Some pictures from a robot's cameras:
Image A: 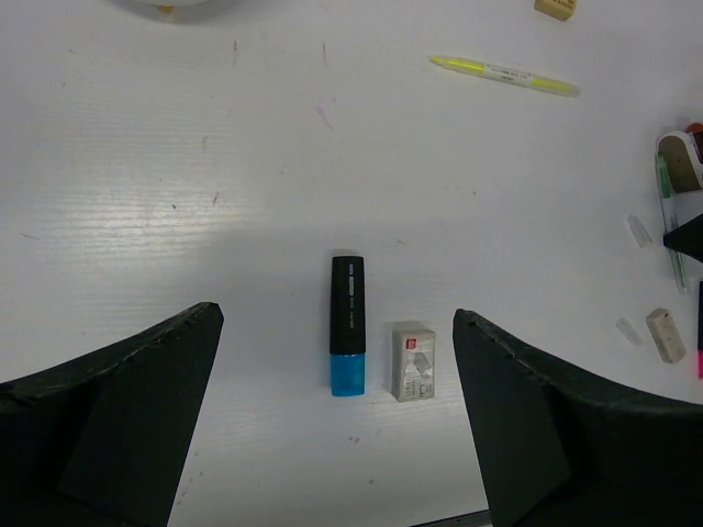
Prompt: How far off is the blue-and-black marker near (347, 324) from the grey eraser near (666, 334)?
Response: 328 millimetres

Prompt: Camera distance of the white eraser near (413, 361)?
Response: 335 millimetres

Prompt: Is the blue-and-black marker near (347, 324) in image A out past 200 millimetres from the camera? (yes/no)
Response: yes

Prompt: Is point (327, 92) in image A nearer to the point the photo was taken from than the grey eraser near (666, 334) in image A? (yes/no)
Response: yes

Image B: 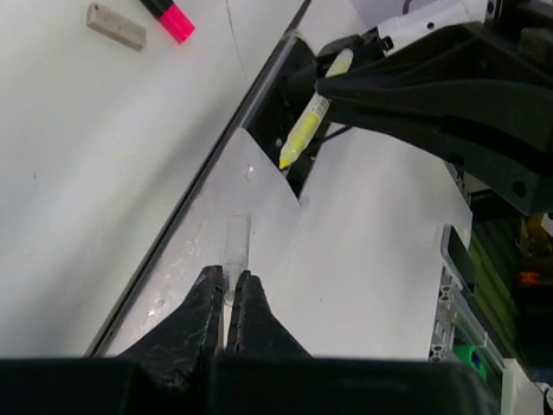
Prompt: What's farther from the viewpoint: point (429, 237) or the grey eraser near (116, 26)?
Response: point (429, 237)

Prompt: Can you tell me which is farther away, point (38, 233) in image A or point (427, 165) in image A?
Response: point (427, 165) in image A

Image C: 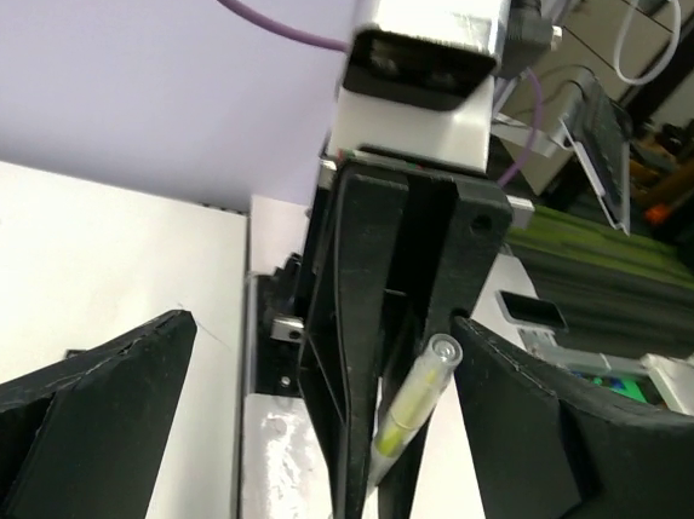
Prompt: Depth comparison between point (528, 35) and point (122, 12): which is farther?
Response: point (122, 12)

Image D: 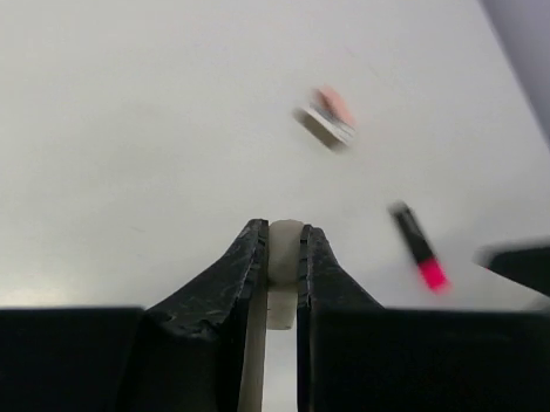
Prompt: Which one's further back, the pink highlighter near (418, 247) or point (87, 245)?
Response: the pink highlighter near (418, 247)

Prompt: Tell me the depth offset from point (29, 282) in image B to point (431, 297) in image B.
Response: 503 millimetres

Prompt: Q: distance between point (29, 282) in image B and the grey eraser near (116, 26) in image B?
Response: 237 millimetres

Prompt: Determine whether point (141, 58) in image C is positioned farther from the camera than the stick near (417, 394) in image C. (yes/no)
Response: yes

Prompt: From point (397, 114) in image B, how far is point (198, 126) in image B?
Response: 288 millimetres

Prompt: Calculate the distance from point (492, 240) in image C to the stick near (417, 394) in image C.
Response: 64 millimetres

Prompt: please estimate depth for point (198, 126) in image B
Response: 477 millimetres

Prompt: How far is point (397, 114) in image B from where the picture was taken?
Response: 228 millimetres

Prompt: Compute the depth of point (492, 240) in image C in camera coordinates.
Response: 161 millimetres

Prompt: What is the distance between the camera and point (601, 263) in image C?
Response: 3230 millimetres

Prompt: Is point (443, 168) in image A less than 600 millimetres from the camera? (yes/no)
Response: yes

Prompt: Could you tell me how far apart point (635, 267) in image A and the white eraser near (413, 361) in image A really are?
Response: 251 millimetres

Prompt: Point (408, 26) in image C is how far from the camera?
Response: 125 millimetres

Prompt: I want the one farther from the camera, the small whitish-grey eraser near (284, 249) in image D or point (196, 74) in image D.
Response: point (196, 74) in image D

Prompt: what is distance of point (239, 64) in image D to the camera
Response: 497 millimetres

